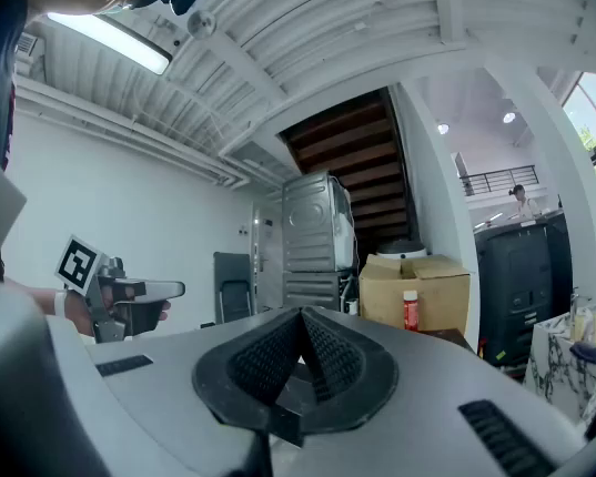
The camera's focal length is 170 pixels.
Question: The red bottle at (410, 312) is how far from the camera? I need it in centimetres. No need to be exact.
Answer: Approximately 61 cm.

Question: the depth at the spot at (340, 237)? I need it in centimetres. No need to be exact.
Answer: Close to 128 cm.

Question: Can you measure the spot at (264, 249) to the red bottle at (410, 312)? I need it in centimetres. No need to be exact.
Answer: It's about 268 cm.

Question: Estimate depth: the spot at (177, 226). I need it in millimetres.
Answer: 1939 mm or so.

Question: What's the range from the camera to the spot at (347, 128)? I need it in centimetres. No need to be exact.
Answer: Maybe 162 cm.

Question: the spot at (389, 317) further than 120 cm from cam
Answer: nope

